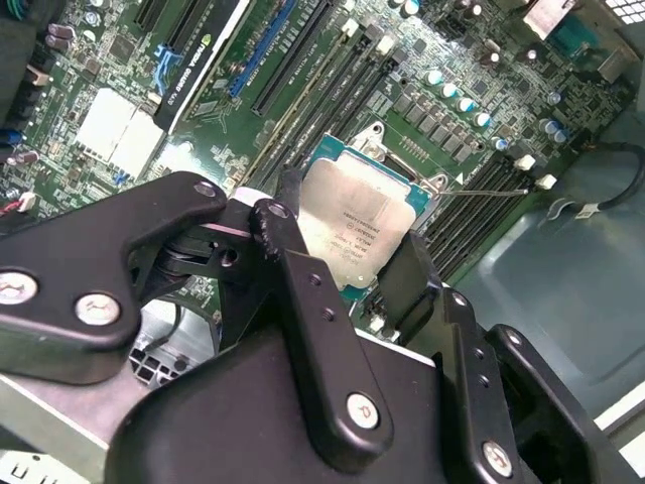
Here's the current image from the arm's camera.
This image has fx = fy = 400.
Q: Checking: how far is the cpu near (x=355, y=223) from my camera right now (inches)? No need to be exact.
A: Depth: 6 inches.
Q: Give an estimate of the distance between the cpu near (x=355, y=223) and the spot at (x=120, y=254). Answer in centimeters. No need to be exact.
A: Roughly 9 centimeters.
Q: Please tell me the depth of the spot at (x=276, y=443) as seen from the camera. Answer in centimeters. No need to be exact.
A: Somewhere near 6 centimeters.
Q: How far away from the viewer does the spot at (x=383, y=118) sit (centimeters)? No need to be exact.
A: 26 centimeters or so.
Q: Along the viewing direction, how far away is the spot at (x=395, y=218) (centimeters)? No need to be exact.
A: I'd estimate 14 centimeters.
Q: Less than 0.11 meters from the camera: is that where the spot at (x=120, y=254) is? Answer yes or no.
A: Yes
